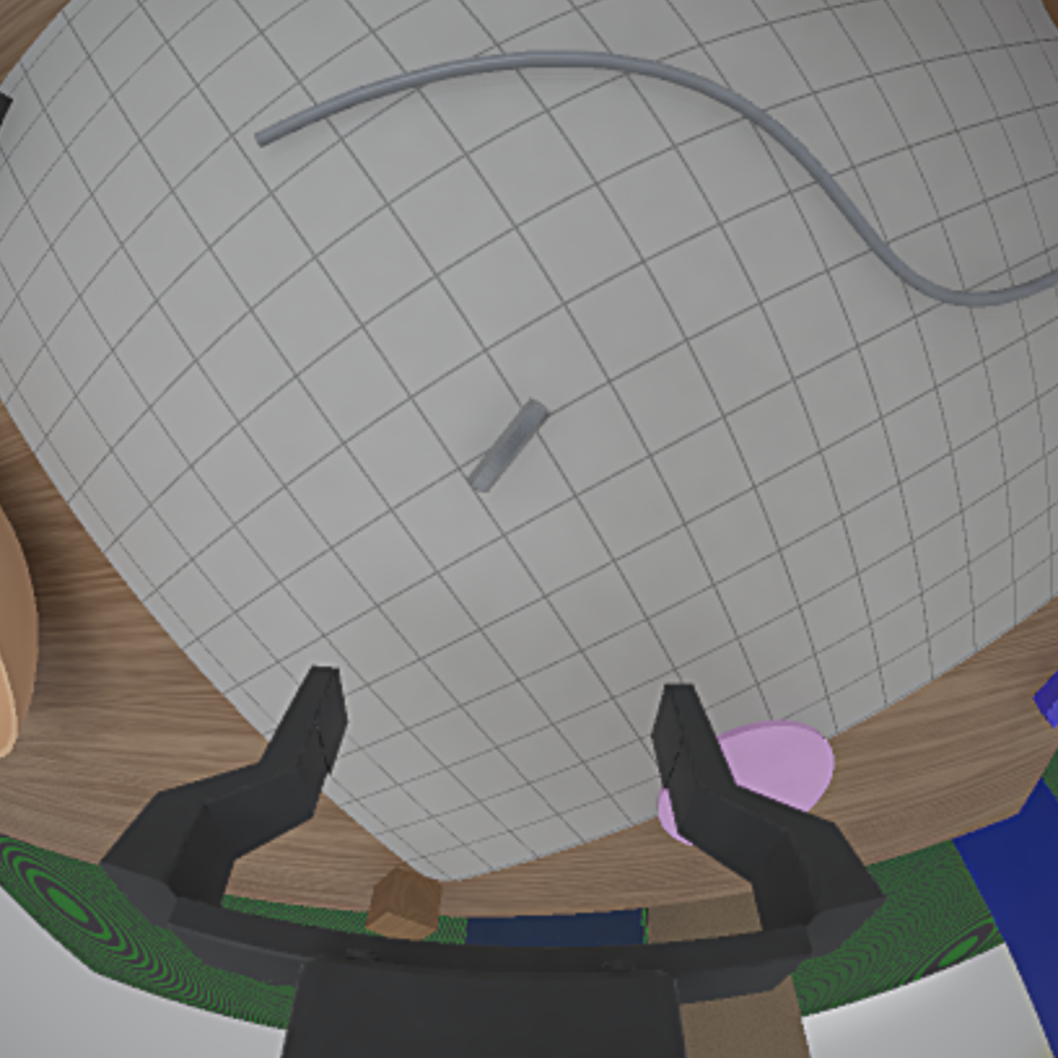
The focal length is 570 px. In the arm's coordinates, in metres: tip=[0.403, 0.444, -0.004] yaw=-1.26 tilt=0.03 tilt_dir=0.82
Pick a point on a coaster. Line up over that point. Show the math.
Coaster: pixel (771, 763)
Going straight down, the gripper lands at: (511, 555)
Error right in the picture ≈ 0.124 m
Error up in the picture ≈ -0.095 m
Picture right, in the arm's axes = (cos(yaw), sin(yaw)) = (cos(-1.26), sin(-1.26)) = (0.306, -0.952)
Picture up, in the arm's axes = (-sin(yaw), cos(yaw)) = (0.952, 0.306)
Move = error right × picture right + error up × picture up = 0.124 × (0.306, -0.952) + (-0.095) × (0.952, 0.306) = (-0.052, -0.147) m
Target = tip + move = (0.403, 0.444) + (-0.052, -0.147) = (0.351, 0.297) m
Length of the move = √((-0.052)² + (-0.147)²) = 0.156 m
Lined up before moving (within 0.02 m)? 0.156 ≥ 0.02, so no
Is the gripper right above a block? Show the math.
Block: pixel (405, 906)
Going straight down, the gripper lands at: (511, 555)
Error right in the picture ≈ -0.047 m
Error up in the picture ≈ -0.200 m
Picture right, in the arm's axes = (cos(yaw), sin(yaw)) = (cos(-1.26), sin(-1.26)) = (0.306, -0.952)
Picture up, in the arm's axes = (-sin(yaw), cos(yaw)) = (0.952, 0.306)
Move = error right × picture right + error up × picture up = -0.047 × (0.306, -0.952) + (-0.200) × (0.952, 0.306) = (-0.205, -0.016) m
Target = tip + move = (0.403, 0.444) + (-0.205, -0.016) = (0.198, 0.428) m
Length of the move = √((-0.205)² + (-0.016)²) = 0.206 m
Lined up (within 0.02 m)? 0.206 ≥ 0.02, so no
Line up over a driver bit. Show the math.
Driver bit: pixel (509, 444)
Going straight down, the gripper lands at: (511, 555)
Error right in the picture ≈ -0.002 m
Error up in the picture ≈ 0.040 m
Picture right, in the arm's axes = (cos(yaw), sin(yaw)) = (cos(-1.26), sin(-1.26)) = (0.306, -0.952)
Picture up, in the arm's axes = (-sin(yaw), cos(yaw)) = (0.952, 0.306)
Move = error right × picture right + error up × picture up = -0.002 × (0.306, -0.952) + 0.040 × (0.952, 0.306) = (0.037, 0.014) m
Target = tip + move = (0.403, 0.444) + (0.037, 0.014) = (0.440, 0.458) m
Length of the move = √(0.037² + 0.014²) = 0.040 m
Lined up before moving (within 0.02 m)? 0.040 ≥ 0.02, so no
